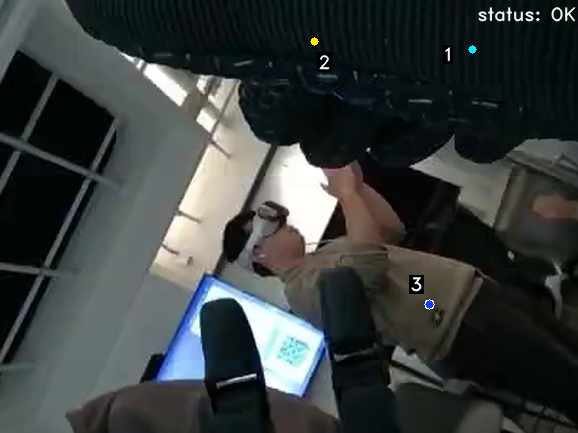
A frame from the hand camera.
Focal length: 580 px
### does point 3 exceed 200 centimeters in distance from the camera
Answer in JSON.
{"estimate": false}

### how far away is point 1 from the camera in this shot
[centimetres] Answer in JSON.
{"estimate_cm": 7.1}

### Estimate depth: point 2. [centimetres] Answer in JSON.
{"estimate_cm": 7.9}

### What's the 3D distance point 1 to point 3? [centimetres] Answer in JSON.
{"estimate_cm": 121.9}

